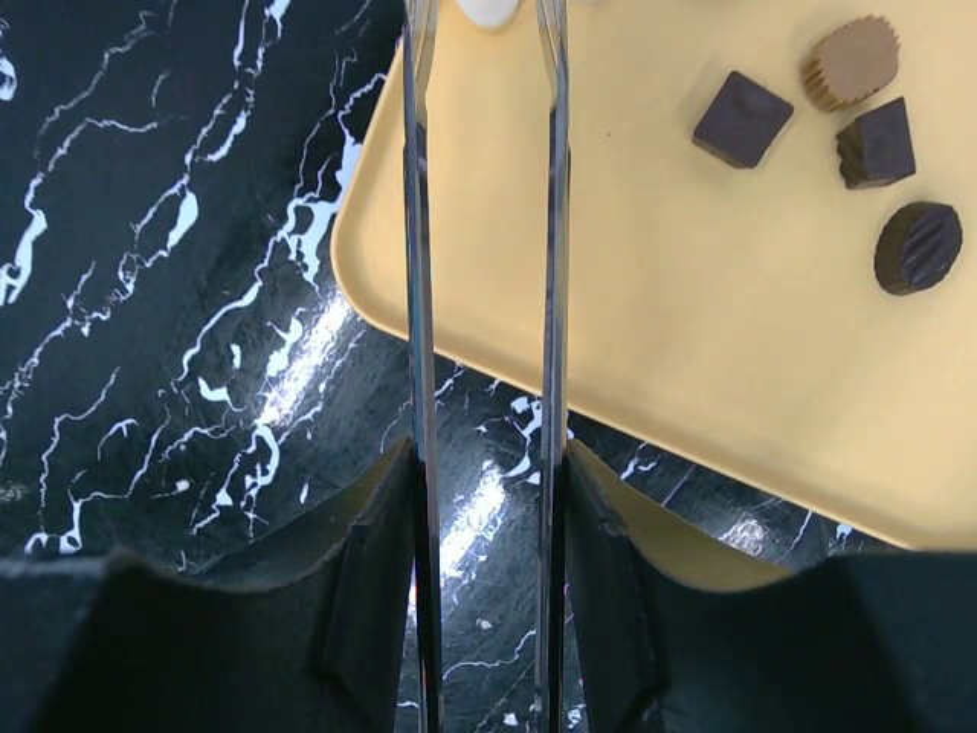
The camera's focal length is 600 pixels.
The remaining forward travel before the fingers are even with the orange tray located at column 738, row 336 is 87 millimeters.
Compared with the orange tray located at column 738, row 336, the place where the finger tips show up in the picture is lower.
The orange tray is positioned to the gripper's right.
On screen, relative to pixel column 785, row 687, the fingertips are higher.
